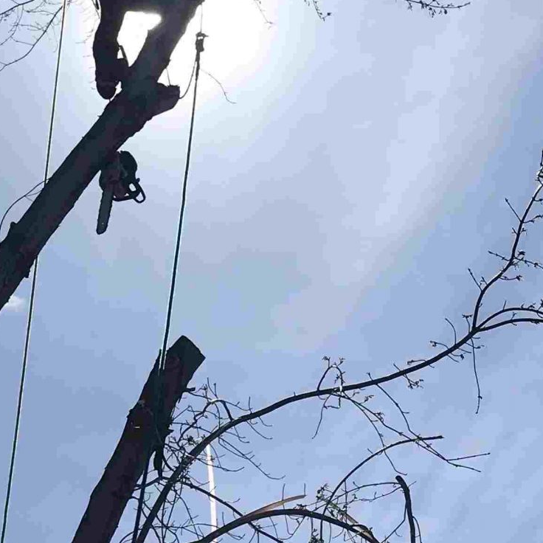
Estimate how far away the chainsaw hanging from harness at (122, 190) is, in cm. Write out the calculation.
Opposite edges: (121, 149), (99, 236)
Actual size ~ 40.3 cm
Apparent size = sqrt((121 - 99)**2 + (236 - 149)**2) = 90 px
Focal length ~ 1430 px
Depth = focal length * actual size / apparent size = 1430 * 40.3 / 90 = 640.3 cm
